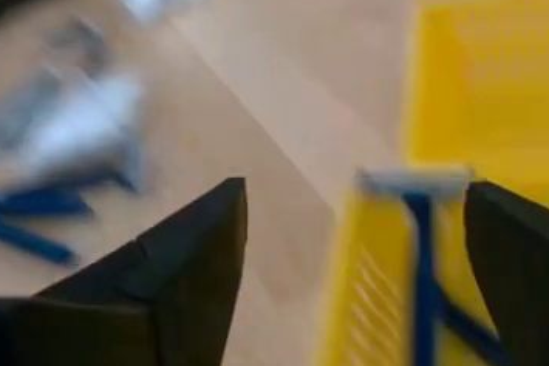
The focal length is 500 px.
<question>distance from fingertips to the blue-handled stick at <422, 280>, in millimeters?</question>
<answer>Approx. 84 millimeters</answer>
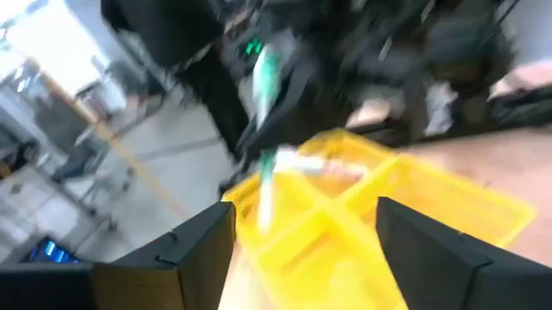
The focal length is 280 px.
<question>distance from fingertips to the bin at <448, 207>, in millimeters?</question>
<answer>Approx. 283 millimeters</answer>
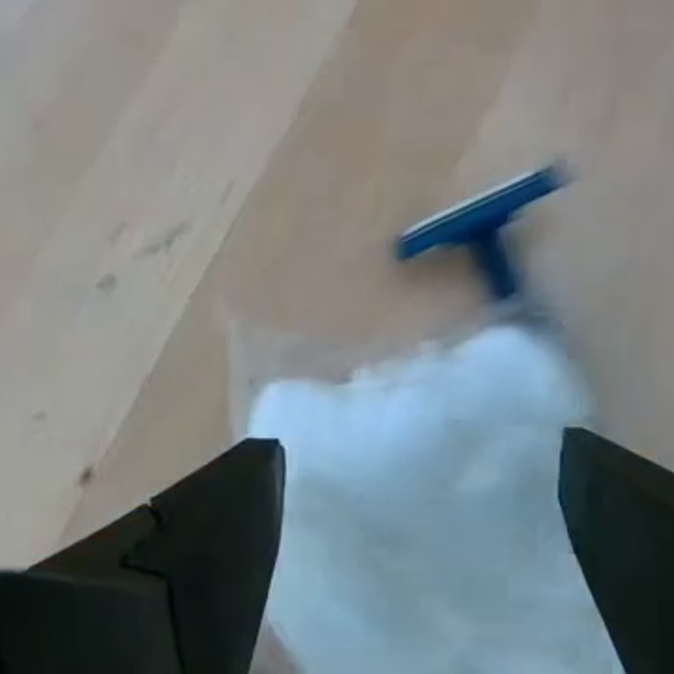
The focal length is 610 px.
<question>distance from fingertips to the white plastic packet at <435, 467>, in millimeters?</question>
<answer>Approx. 16 millimeters</answer>
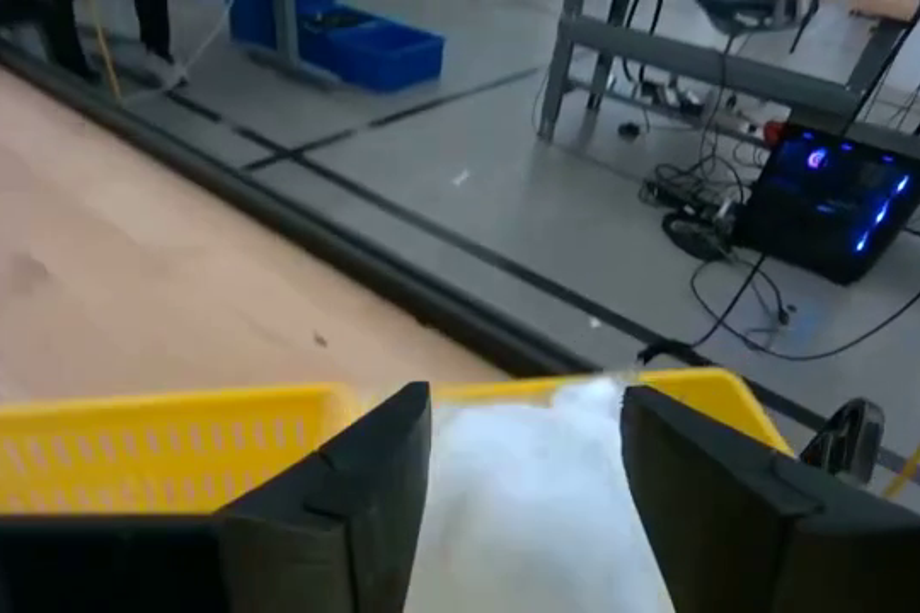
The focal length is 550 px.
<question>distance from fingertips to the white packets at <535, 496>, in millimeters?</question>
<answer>Approx. 67 millimeters</answer>
